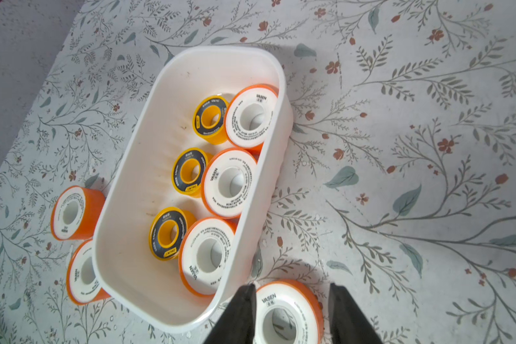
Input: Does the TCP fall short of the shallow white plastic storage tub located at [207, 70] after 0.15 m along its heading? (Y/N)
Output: Y
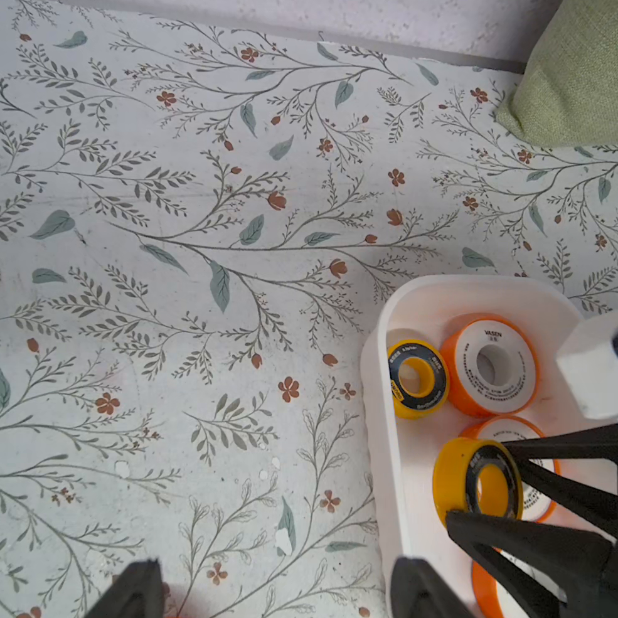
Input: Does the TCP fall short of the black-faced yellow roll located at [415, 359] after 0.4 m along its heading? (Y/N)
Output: N
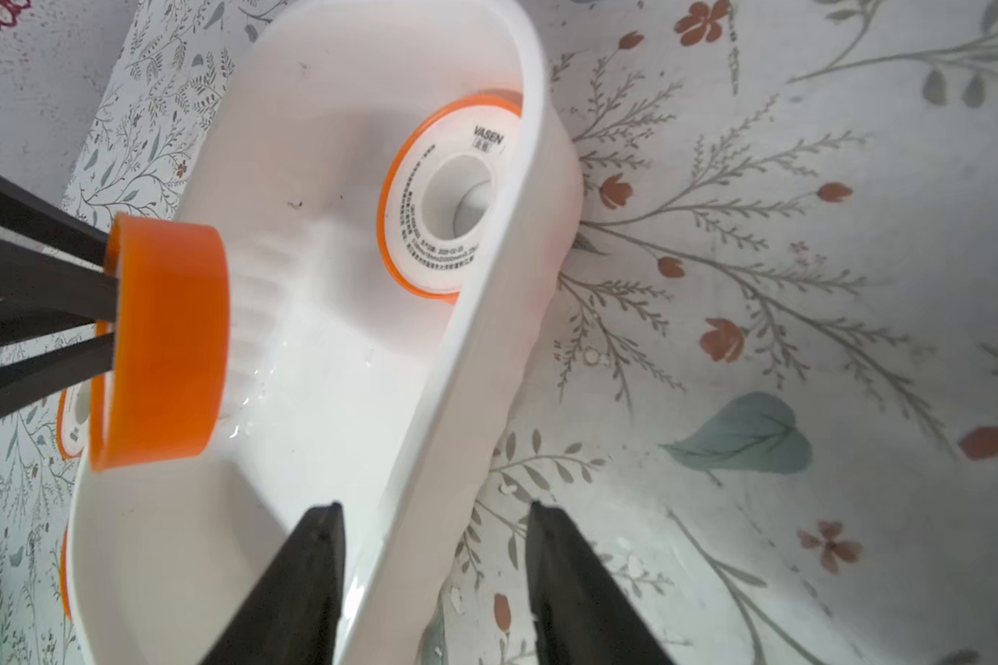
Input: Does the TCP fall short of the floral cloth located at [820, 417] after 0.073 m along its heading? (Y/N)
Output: N
